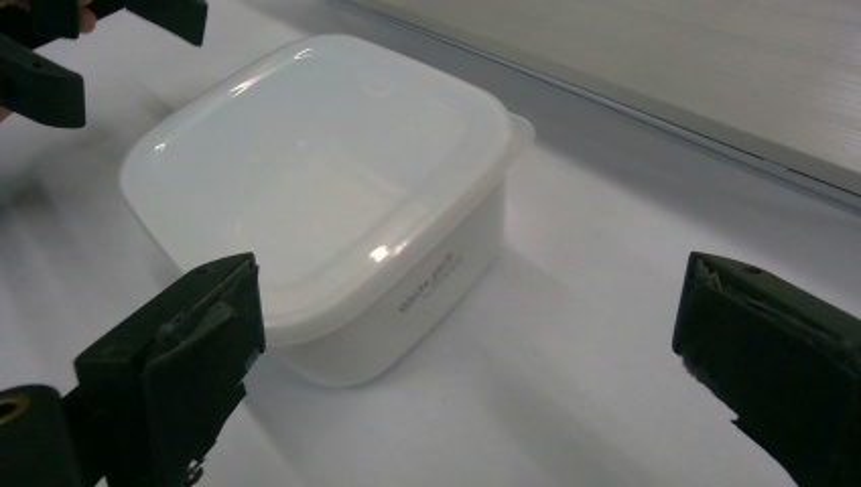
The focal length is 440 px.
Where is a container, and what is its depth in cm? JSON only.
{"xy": [350, 222], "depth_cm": 13.0}
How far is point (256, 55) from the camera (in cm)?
32.0
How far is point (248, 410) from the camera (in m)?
0.168
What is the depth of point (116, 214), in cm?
24.4
